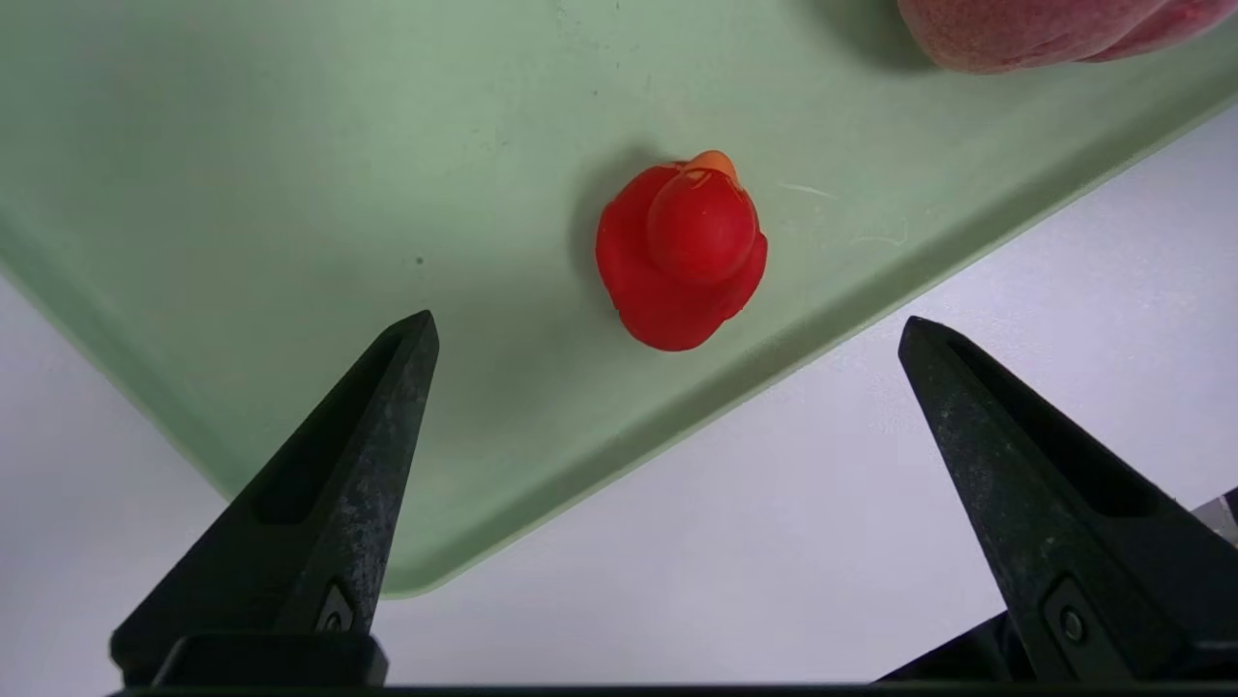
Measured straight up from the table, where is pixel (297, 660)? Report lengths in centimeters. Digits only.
13.4

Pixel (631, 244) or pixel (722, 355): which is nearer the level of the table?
pixel (722, 355)

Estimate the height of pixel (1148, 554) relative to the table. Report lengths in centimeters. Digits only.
12.8

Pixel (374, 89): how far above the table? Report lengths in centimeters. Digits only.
0.0

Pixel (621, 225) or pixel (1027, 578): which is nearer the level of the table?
pixel (621, 225)

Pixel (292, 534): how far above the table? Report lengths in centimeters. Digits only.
11.8

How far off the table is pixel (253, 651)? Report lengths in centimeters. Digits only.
13.3

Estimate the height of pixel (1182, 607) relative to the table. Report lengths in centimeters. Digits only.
13.4

